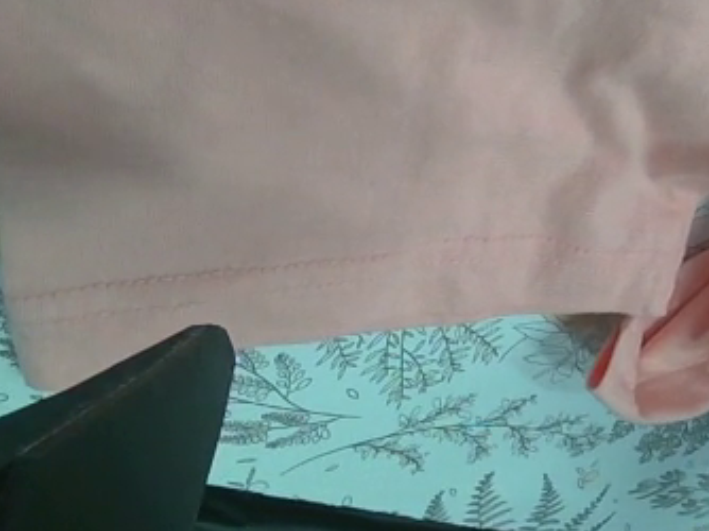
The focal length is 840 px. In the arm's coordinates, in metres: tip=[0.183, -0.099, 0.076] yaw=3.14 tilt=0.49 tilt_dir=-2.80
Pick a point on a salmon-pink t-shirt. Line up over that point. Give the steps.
Salmon-pink t-shirt: pixel (387, 26)
Going straight down, the gripper lands at: (350, 162)
Offset right in the image ≈ 0.011 m
Offset up in the image ≈ 0.031 m
Image right, in the arm's axes = (cos(yaw), sin(yaw)) = (cos(3.14), sin(3.14)) = (-1.000, 0.002)
Image up, in the arm's axes = (-sin(yaw), cos(yaw)) = (-0.002, -1.000)
Move = offset right × image right + offset up × image up = 0.011 × (-1.000, 0.002) + 0.031 × (-0.002, -1.000) = (-0.011, -0.031) m
Goal = tip + move = (0.183, -0.099) + (-0.011, -0.031) = (0.172, -0.130) m
Distance to move = √((-0.011)² + (-0.031)²) = 0.033 m
Lined up before moving (within 0.02 m)? 0.033 ≥ 0.02, so no
